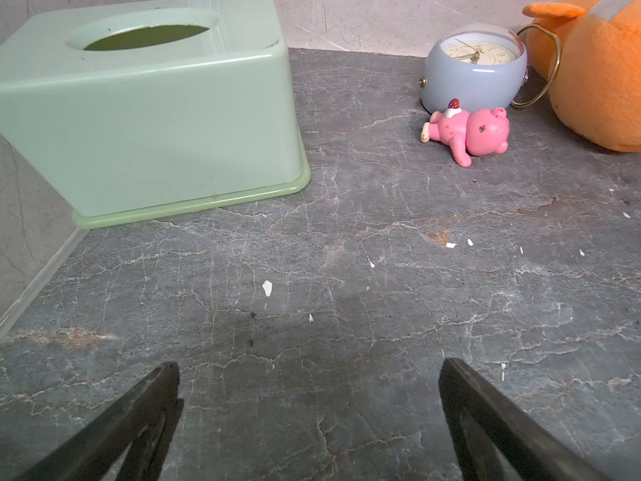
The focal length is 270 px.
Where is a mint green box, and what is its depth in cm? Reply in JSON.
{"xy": [144, 116], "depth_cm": 16.4}
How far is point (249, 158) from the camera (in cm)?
20.0
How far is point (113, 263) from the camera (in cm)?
19.0
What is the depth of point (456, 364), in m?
0.090
